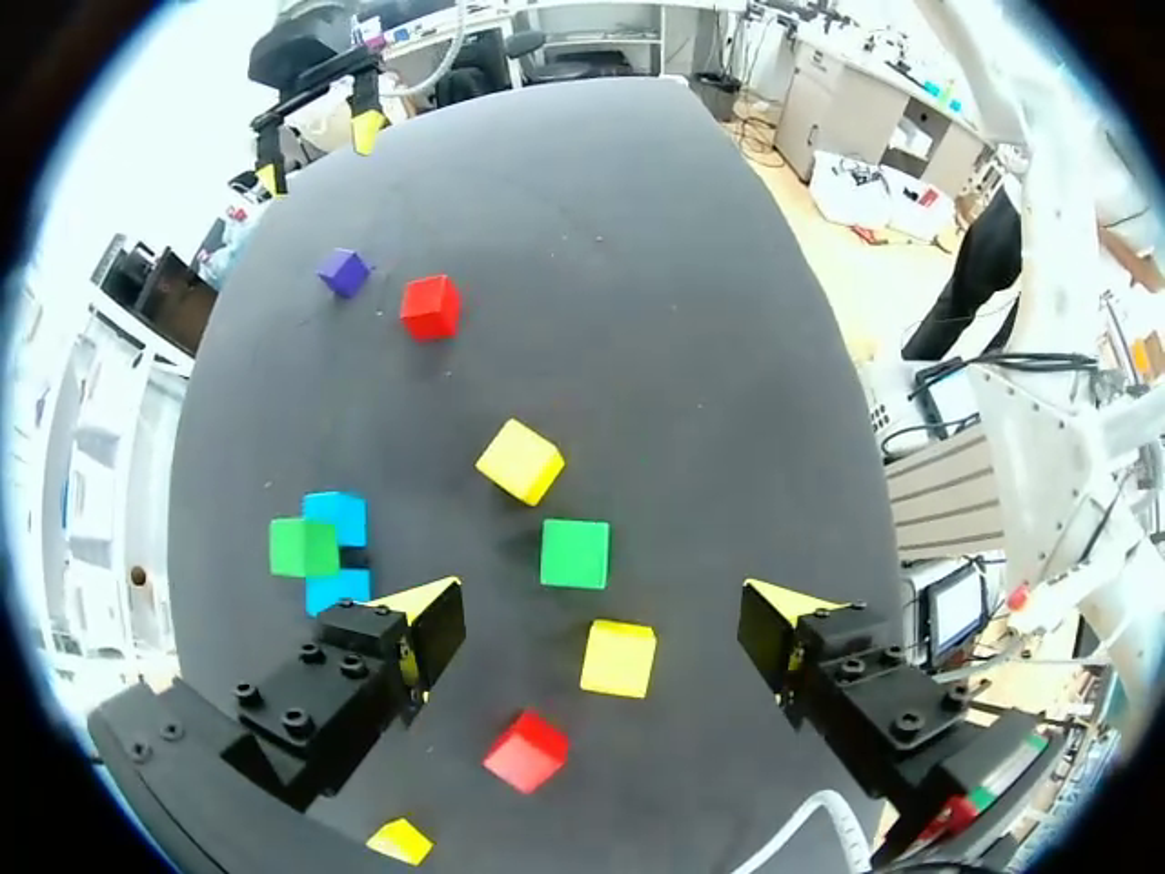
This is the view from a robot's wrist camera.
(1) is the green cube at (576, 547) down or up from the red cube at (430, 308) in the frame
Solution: down
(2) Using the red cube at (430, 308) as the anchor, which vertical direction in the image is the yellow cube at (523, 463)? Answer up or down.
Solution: down
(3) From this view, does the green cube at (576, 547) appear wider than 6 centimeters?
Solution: no
